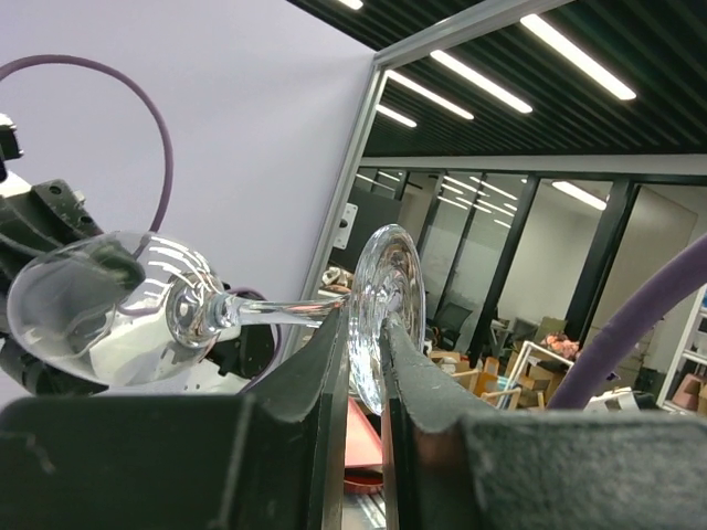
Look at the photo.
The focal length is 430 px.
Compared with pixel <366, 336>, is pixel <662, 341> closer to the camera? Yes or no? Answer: No.
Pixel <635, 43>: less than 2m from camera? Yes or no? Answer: No.
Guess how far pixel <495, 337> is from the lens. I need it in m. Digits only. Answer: 4.75
